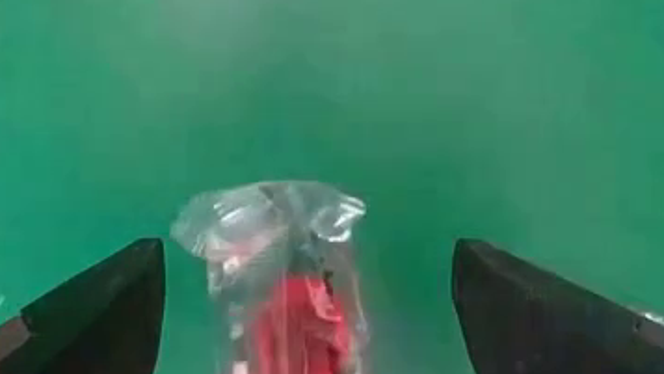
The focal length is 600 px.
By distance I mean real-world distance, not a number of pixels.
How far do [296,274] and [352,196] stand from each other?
0.019m

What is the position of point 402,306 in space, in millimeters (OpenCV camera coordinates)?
(14, 25, 128)

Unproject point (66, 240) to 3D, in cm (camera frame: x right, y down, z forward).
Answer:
(-5.3, 1.1, 11.5)

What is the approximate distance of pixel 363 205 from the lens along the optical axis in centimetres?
12.4

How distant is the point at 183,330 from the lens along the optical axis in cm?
11.9

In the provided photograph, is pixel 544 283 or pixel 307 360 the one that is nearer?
pixel 544 283

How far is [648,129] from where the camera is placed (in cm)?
13.5

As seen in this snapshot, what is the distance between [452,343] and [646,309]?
0.044 metres

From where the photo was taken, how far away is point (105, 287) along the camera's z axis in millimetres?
80

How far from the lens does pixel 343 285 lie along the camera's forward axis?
123 millimetres

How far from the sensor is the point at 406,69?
0.404ft

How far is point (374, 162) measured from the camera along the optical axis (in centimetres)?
12.4

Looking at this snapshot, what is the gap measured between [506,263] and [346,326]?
0.038m

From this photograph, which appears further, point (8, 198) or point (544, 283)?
point (8, 198)

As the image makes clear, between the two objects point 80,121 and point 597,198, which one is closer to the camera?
point 80,121

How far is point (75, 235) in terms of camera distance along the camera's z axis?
0.115 meters

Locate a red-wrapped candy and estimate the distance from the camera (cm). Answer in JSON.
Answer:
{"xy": [292, 356], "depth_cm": 11.8}

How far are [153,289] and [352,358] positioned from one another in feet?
0.156
